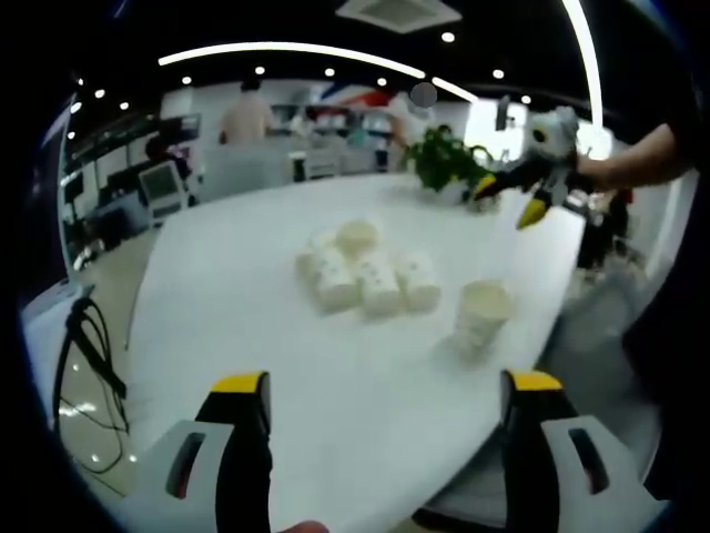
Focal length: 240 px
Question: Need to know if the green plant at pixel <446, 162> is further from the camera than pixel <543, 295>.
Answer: Yes.

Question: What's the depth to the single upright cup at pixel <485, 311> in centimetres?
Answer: About 24.1 cm.

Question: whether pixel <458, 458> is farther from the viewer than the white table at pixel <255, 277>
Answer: No.

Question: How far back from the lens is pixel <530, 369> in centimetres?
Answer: About 26.1 cm from the camera.

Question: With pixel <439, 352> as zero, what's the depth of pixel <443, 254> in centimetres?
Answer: That's about 23.5 cm.

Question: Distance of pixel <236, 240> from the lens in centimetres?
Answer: About 53.1 cm.

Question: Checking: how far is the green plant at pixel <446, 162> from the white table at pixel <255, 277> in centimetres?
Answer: Approximately 73.2 cm.

